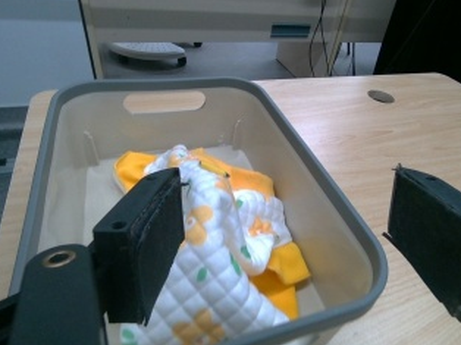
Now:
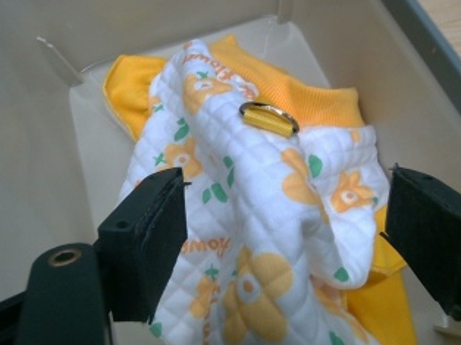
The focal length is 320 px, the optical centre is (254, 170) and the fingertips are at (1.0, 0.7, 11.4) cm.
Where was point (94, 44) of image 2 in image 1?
[114, 143]
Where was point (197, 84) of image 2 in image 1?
[177, 157]
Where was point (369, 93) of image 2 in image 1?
[280, 185]
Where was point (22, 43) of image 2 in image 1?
[77, 132]
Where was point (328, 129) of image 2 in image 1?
[250, 190]
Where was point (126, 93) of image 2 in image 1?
[128, 170]
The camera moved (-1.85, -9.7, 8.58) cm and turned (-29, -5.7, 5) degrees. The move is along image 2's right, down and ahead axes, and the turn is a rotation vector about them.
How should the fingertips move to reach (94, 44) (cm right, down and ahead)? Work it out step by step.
Same point in image 1: (114, 143)
Lens distortion: small
With the camera's turn undone = (114, 143) rotated by (29, 5.7, -5) degrees = (120, -25)
Parallax in y = -25 - 44 = -69 px
Pixels from centre = -25 - 170 = -195 px
Depth = (focal length * move down - pixels from centre * move ahead) / parallax = (320 * (-9.7) - (-195) * 8.58) / (-69) = (-3104 - (-1673.1)) / (-69) = -1430.9 / (-69) = 20.7 cm
Right of the camera = (x - centre x) * depth / focal length = (94 - 254) * 20.7 / 320 = -10.3 cm
Down from the camera = (y - centre y) * depth / focal length = (44 - 170) * 20.7 / 320 = -8.2 cm
Offset = (right, down, depth) - fingertips = (-10.3, -8.2, 20.7) - (1.0, 0.7, 11.4) = (-11.3, -8.9, 9.3) cm
Between the fingers? no
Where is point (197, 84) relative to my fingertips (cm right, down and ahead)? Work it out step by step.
Same point in image 1: (177, 157)
Lens distortion: small
With the camera's turn undone = (177, 157) rotated by (29, 5.7, -5) degrees = (192, -15)
Parallax in y = -15 - 84 = -99 px
Pixels from centre = -15 - 170 = -185 px
Depth = (focal length * move down - pixels from centre * move ahead) / parallax = (320 * (-9.7) - (-185) * 8.58) / (-99) = (-3104 - (-1587.3)) / (-99) = -1516.7 / (-99) = 15.3 cm
Right of the camera = (x - centre x) * depth / focal length = (197 - 254) * 15.3 / 320 = -2.7 cm
Down from the camera = (y - centre y) * depth / focal length = (84 - 170) * 15.3 / 320 = -4.1 cm
Offset = (right, down, depth) - fingertips = (-2.7, -4.1, 15.3) - (1.0, 0.7, 11.4) = (-3.7, -4.8, 3.9) cm
Between the fingers? no
